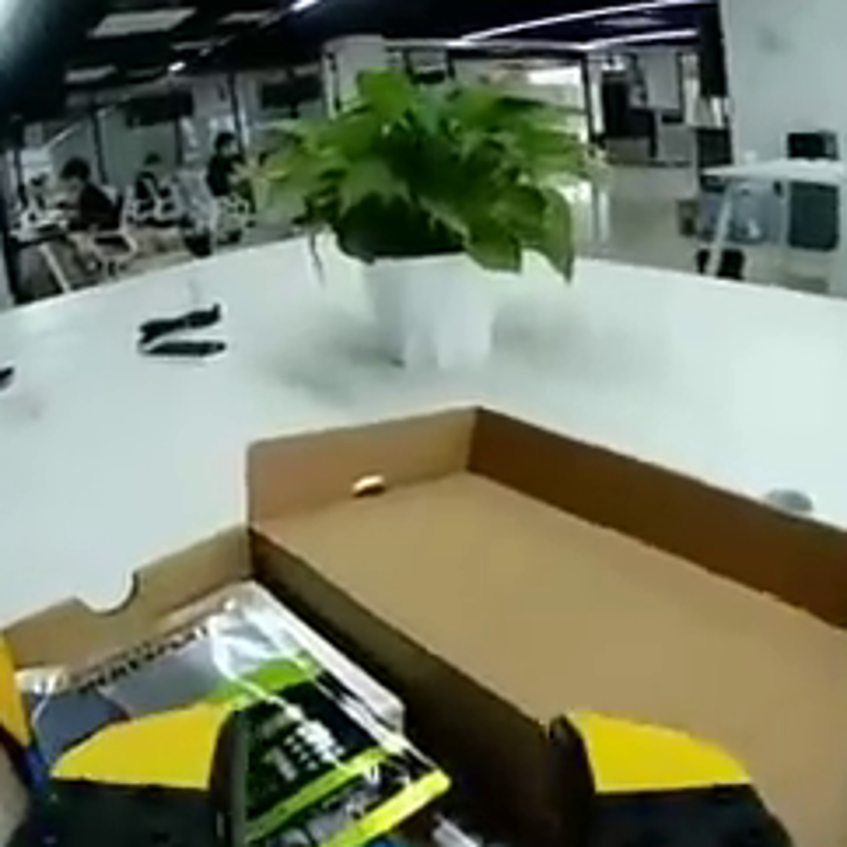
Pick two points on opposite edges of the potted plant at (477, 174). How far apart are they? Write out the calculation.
True size ≈ 26.6 cm
Edges: (361, 260), (561, 113)
Apparent size = sqrt((561 - 361)^2 + (260 - 113)^2) = 248 px
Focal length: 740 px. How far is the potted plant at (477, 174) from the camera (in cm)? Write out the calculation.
Depth = focal length * true size / apparent size = 740 * 26.6 / 248 = 79.4 cm
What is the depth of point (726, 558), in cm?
30.9
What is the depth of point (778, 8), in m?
4.407
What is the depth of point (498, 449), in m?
0.423
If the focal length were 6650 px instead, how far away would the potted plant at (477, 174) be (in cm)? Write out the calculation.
Depth = focal length * true size / apparent size = 6650 * 26.6 / 248 = 713.3 cm
